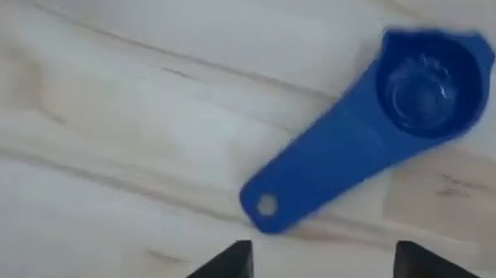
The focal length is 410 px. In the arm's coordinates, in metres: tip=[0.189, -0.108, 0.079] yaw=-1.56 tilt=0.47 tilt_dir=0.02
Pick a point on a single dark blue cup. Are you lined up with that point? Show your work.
Single dark blue cup: pixel (385, 124)
Spot straight below the gripper: (309, 247)
Error right in the image: about 0.034 m
Error up in the image: about 0.056 m
Image right, in the arm's axes = (cos(yaw), sin(yaw)) = (cos(-1.56), sin(-1.56)) = (0.011, -1.000)
Image up, in the arm's axes = (-sin(yaw), cos(yaw)) = (1.000, 0.011)
Move = error right * image right + error up * image up = 0.034 * (0.011, -1.000) + 0.056 * (1.000, 0.011) = (0.056, -0.033) m
New position = tip + move = (0.189, -0.108) + (0.056, -0.033) = (0.245, -0.141) m
Length of the move = sqrt(0.056^2 + (-0.033)^2) = 0.065 m
Lined up (within 0.02 m)? 0.065 >= 0.02, so no
